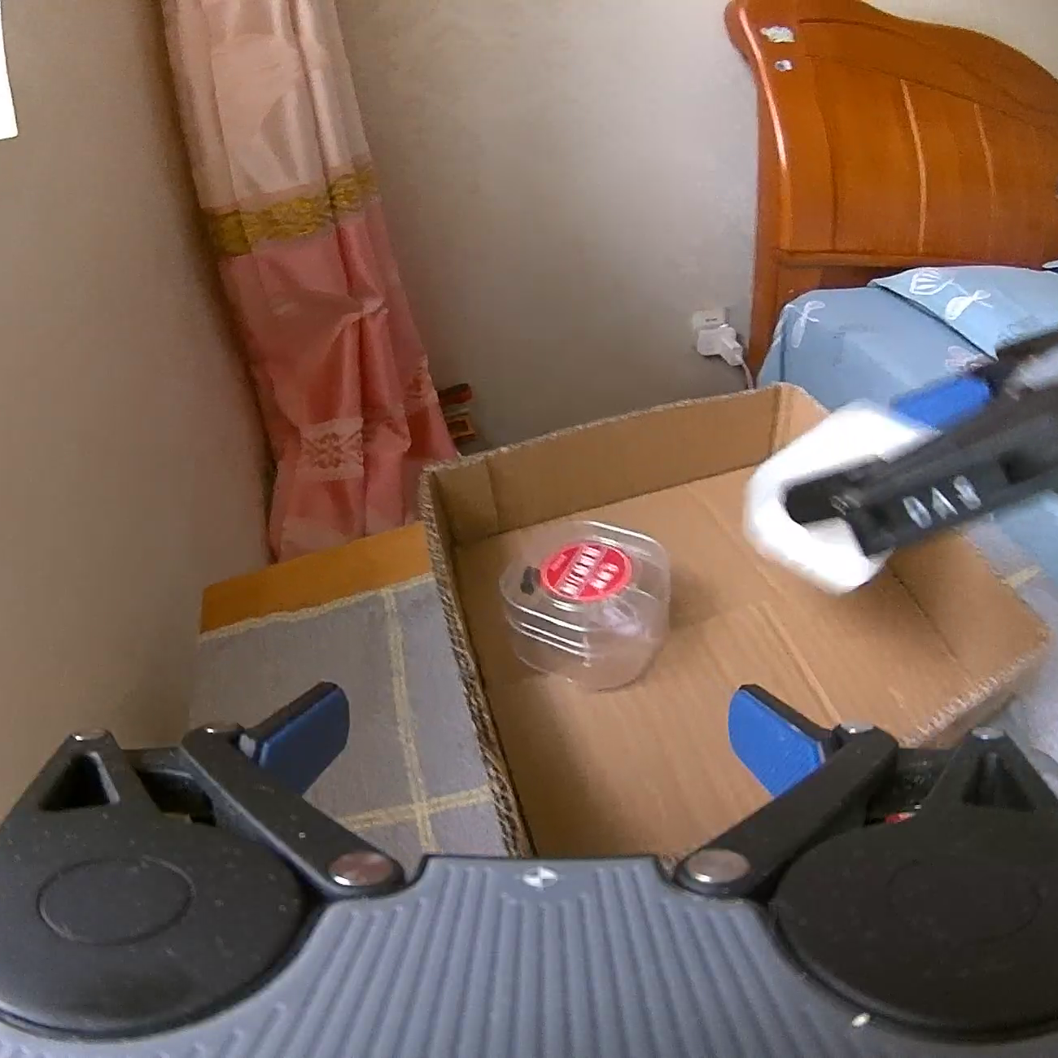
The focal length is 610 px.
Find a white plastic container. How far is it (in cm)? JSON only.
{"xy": [584, 596], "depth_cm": 27.5}
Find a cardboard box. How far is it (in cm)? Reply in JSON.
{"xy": [629, 769], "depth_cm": 25.3}
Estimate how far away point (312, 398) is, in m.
0.756
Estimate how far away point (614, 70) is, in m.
0.815
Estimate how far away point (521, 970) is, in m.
0.046
